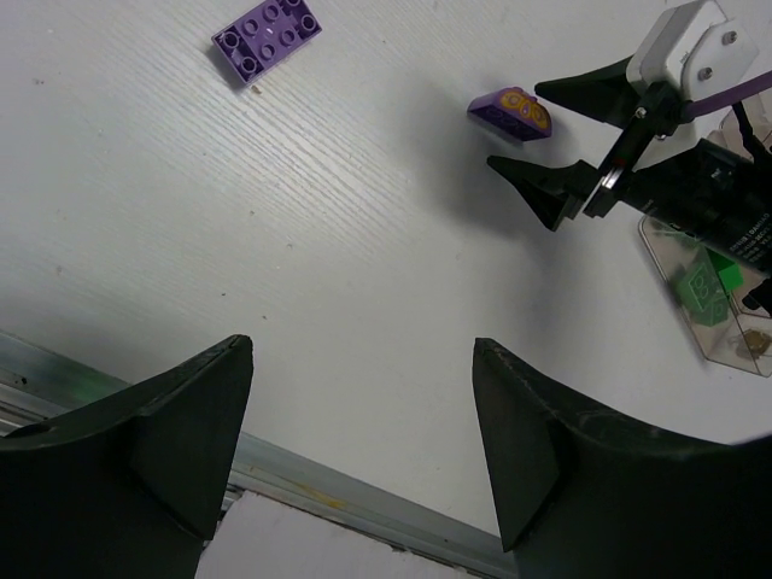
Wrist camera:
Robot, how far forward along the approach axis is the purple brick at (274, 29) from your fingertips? Approximately 22.7 centimeters.
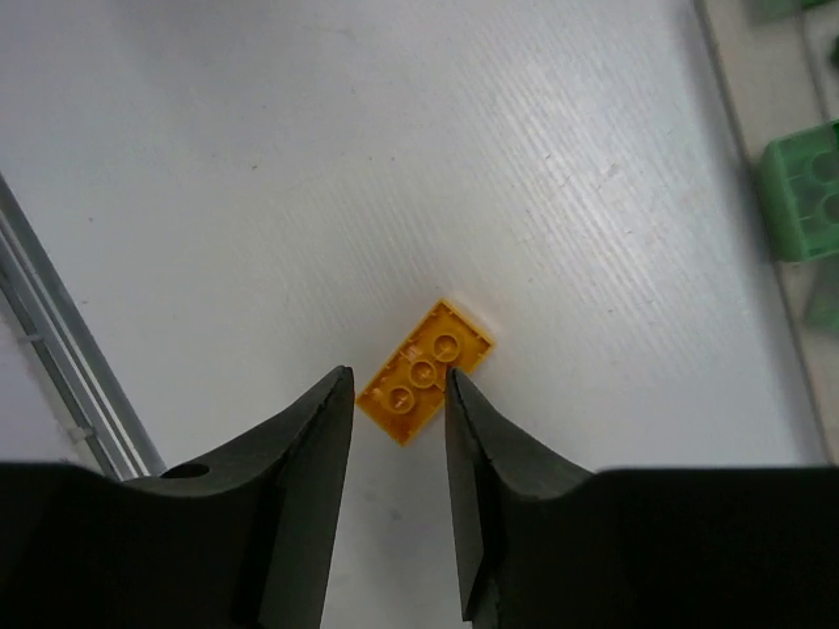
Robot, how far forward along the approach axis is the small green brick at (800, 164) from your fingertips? Approximately 8.7 centimeters.
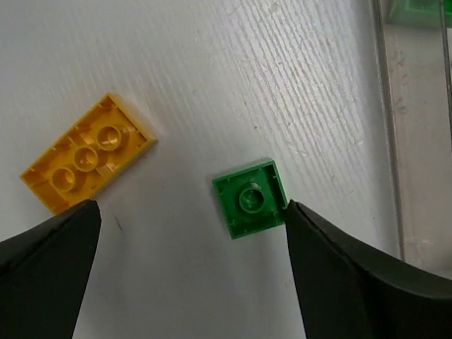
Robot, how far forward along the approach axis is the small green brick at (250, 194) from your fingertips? Approximately 3.0 centimeters.
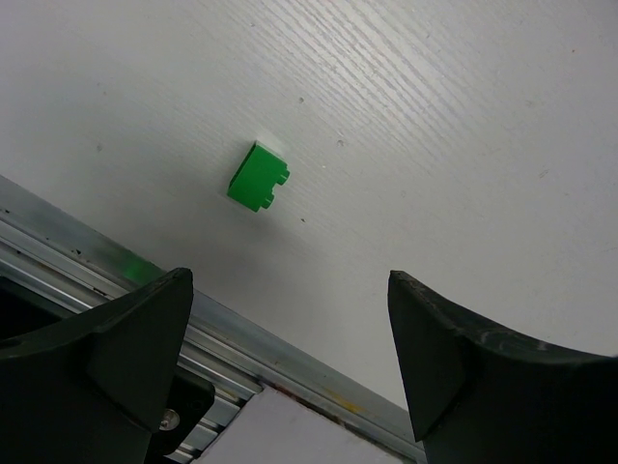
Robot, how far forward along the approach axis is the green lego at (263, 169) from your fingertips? Approximately 7.4 centimeters.
